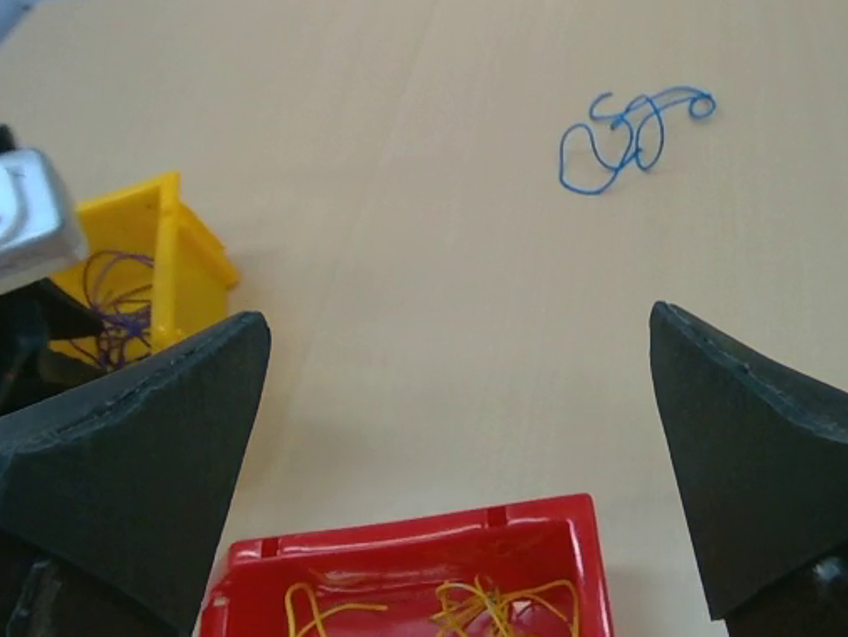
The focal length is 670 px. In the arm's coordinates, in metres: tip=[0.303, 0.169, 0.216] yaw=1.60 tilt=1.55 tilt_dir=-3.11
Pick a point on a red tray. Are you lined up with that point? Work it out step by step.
Red tray: pixel (522, 545)
Where the gripper would land if lowered vertically: (546, 494)
Offset right in the picture: about -0.012 m
Offset up in the picture: about -0.014 m
Picture right, in the arm's axes = (cos(yaw), sin(yaw)) = (cos(1.60), sin(1.60)) = (-0.029, 1.000)
Picture up, in the arm's axes = (-sin(yaw), cos(yaw)) = (-1.000, -0.029)
Move = offset right * picture right + offset up * picture up = -0.012 * (-0.029, 1.000) + (-0.014) * (-1.000, -0.029) = (0.014, -0.012) m
Target = tip + move = (0.303, 0.169) + (0.014, -0.012) = (0.317, 0.157) m
Length of the move = sqrt(0.014^2 + (-0.012)^2) = 0.018 m
Lined up (within 0.02 m)? 0.018 < 0.02, so yes
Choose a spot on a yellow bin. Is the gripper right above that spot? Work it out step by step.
Yellow bin: pixel (143, 218)
Where the gripper would land if lowered vertically: (546, 494)
Offset right in the picture: about -0.239 m
Offset up in the picture: about 0.187 m
Picture right, in the arm's axes = (cos(yaw), sin(yaw)) = (cos(1.60), sin(1.60)) = (-0.029, 1.000)
Picture up, in the arm's axes = (-sin(yaw), cos(yaw)) = (-1.000, -0.029)
Move = offset right * picture right + offset up * picture up = -0.239 * (-0.029, 1.000) + 0.187 * (-1.000, -0.029) = (-0.180, -0.244) m
Target = tip + move = (0.303, 0.169) + (-0.180, -0.244) = (0.123, -0.075) m
Length of the move = sqrt((-0.180)^2 + (-0.244)^2) = 0.303 m
Lined up (within 0.02 m)? 0.303 >= 0.02, so no
